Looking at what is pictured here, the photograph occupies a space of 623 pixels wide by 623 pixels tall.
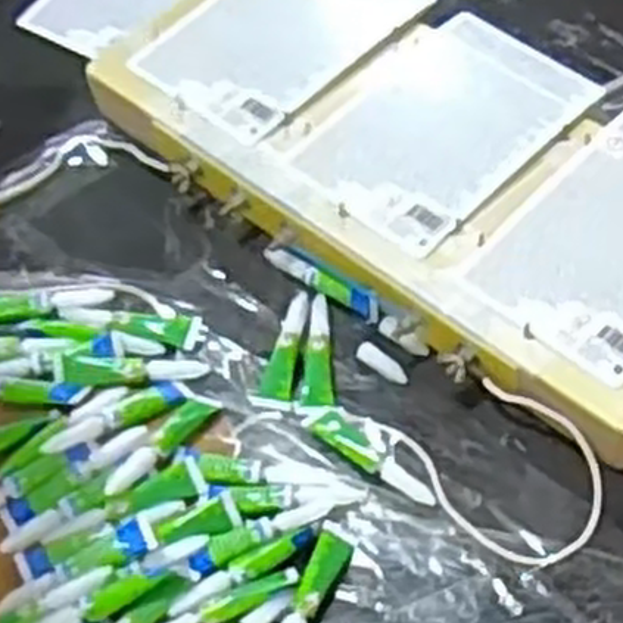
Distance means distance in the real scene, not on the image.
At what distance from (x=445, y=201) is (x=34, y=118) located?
304 millimetres

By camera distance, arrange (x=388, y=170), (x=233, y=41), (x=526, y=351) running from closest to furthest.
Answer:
(x=526, y=351)
(x=388, y=170)
(x=233, y=41)

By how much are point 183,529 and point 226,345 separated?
0.407 ft

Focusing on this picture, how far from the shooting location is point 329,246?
646mm

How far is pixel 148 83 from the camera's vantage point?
28.52 inches

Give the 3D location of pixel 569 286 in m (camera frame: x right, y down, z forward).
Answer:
(0.138, -0.014, 0.589)

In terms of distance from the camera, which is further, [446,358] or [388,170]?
[388,170]

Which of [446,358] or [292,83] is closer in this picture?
[446,358]

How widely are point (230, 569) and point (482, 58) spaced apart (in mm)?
351

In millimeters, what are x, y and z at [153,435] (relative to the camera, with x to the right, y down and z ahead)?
(-81, 66, 598)

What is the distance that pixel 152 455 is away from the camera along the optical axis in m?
0.587

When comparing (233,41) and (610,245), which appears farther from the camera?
(233,41)

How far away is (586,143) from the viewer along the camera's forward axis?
64.5 cm

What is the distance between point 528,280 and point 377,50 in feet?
0.670

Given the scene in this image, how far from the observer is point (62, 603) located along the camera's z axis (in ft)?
1.765

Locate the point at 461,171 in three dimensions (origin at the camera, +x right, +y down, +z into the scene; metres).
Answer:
(0.087, -0.079, 0.645)

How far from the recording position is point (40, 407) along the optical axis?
0.626 meters

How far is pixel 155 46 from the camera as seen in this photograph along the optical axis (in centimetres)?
74.0

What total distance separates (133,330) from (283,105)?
0.546 ft

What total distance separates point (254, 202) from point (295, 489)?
0.186 metres

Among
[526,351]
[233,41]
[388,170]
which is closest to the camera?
[526,351]

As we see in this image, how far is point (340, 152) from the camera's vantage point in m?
0.670

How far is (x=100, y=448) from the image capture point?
594 millimetres
